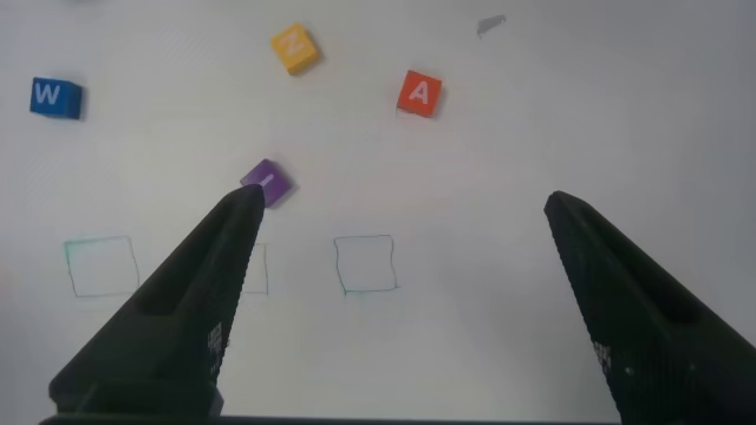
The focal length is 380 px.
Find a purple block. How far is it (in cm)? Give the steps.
Position in the image: (266, 175)
Opposite edges: (254, 169), (279, 197)
Size in pixels = √((279 - 254)² + (197 - 169)²) = 38 px
Physical size ≈ 3.1 cm
Distance = focal length · physical size / size in pixels = 380 · 3.1 / 38 = 31.0 cm
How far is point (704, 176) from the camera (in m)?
0.337
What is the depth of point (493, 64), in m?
0.334
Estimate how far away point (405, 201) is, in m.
0.333
